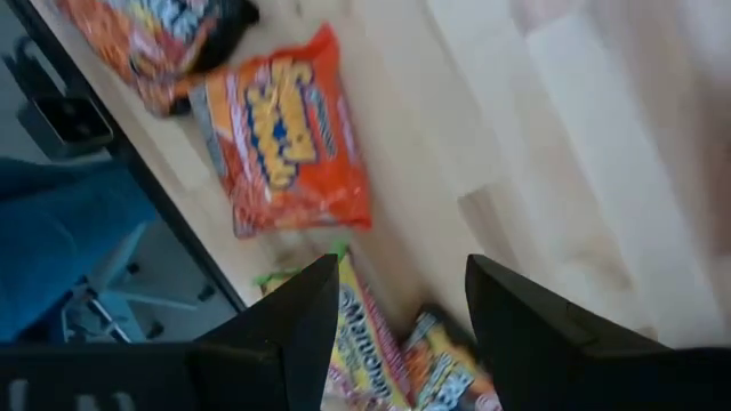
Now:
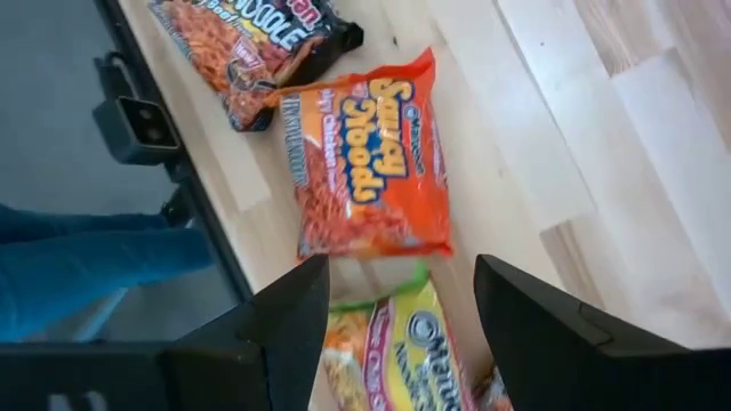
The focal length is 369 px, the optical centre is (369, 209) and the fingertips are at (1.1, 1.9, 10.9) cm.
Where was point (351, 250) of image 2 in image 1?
[278, 229]
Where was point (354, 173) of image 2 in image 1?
[267, 161]
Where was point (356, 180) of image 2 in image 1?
[270, 168]
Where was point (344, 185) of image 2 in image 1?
[259, 173]
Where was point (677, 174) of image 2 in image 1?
[588, 135]
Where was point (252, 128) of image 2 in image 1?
[173, 115]
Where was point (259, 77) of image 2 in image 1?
[163, 68]
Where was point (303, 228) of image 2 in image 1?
[232, 213]
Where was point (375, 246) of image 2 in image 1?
[298, 225]
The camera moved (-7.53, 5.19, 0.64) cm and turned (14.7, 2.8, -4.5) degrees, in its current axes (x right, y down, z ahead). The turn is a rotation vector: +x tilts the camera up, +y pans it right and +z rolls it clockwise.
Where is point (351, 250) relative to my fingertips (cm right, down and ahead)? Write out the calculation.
In image 1: (278, 229)
Lens distortion: small
Without the rotation = (278, 229) rotated by (-14.7, -2.8, 4.5) degrees = (249, 320)
Shift in x = 249 − 351 = -102 px
Pixels from centre = 249 − 369 = -120 px
Depth = (focal length × move right − pixels from centre × move ahead) / shift = (369 × (-7.53) − (-120) × 0.64) / (-102) = (-2778.57 − (-76.8)) / (-102) = -2701.77 / (-102) = 26.5 cm
Right of the camera = (x − centre x) × depth / focal length = (351 − 369) × 26.5 / 369 = -1.3 cm
Down from the camera = (y − centre y) × depth / focal length = (250 − 209) × 26.5 / 369 = 2.9 cm
From the fingertips = (right, down, depth) − fingertips = (-1.3, 2.9, 26.5) − (1.1, 1.9, 10.9) = (-2.4, 1.0, 15.6) cm
Between the fingers? no
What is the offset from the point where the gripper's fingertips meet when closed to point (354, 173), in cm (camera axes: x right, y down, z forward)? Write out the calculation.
In image 1: (267, 161)
Lens distortion: small
Without the rotation = (267, 161) rotated by (-14.7, -2.8, 4.5) degrees = (248, 247)
Shift in x = 248 − 354 = -106 px
Pixels from centre = 248 − 369 = -121 px
Depth = (focal length × move right − pixels from centre × move ahead) / shift = (369 × (-7.53) − (-121) × 0.64) / (-106) = (-2778.57 − (-77.44)) / (-106) = -2701.13 / (-106) = 25.5 cm
Right of the camera = (x − centre x) × depth / focal length = (354 − 369) × 25.5 / 369 = -1.0 cm
Down from the camera = (y − centre y) × depth / focal length = (173 − 209) × 25.5 / 369 = -2.5 cm
From the fingertips = (right, down, depth) − fingertips = (-1.0, -2.5, 25.5) − (1.1, 1.9, 10.9) = (-2.1, -4.4, 14.6) cm
Between the fingers? no
